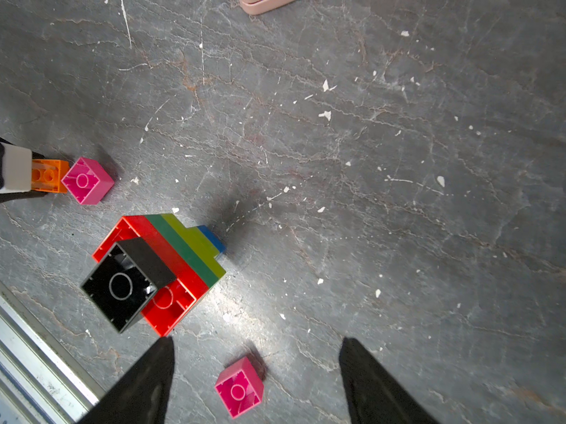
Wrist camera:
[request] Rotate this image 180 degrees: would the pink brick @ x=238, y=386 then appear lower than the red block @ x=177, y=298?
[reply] no
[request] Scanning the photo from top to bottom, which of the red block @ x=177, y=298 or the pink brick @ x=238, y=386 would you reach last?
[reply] the pink brick
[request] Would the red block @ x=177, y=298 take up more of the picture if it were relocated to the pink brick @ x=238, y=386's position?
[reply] no
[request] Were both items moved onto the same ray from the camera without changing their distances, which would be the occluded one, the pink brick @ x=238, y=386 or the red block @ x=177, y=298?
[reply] the pink brick
